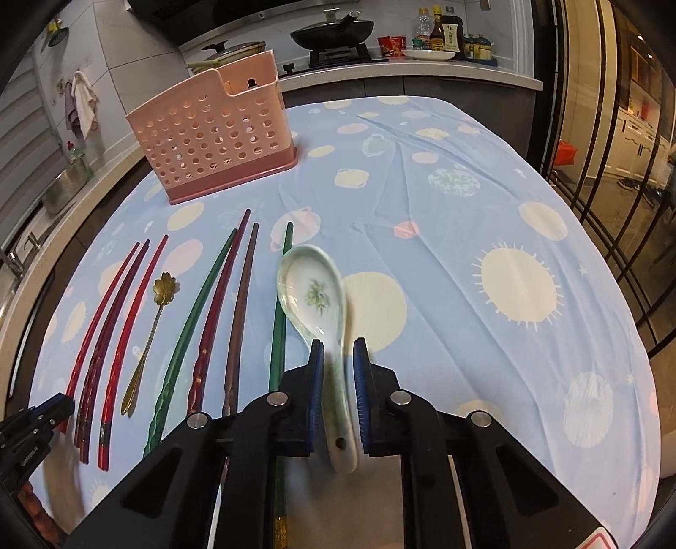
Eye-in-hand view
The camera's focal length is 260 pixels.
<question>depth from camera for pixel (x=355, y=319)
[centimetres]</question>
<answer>14.8</answer>
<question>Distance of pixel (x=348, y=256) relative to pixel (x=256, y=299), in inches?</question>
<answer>2.7</answer>
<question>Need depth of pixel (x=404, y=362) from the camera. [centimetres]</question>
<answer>12.7</answer>
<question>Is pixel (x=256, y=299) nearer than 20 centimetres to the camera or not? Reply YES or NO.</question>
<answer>YES.</answer>
